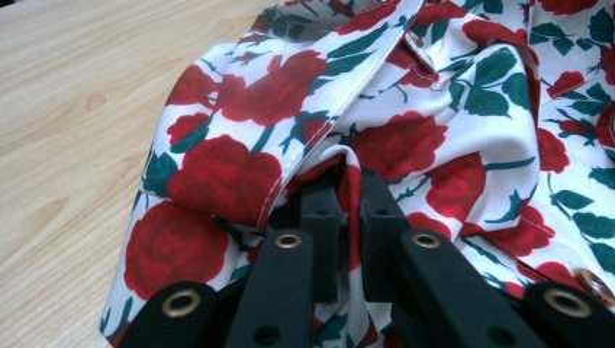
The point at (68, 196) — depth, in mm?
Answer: Approximately 142 mm
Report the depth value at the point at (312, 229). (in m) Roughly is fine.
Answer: Approximately 0.08 m
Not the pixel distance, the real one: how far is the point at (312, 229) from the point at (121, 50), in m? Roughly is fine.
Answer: Approximately 0.21 m
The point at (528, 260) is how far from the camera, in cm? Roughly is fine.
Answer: Approximately 10 cm
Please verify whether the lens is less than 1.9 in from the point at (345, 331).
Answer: No
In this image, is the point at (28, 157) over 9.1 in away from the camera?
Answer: No
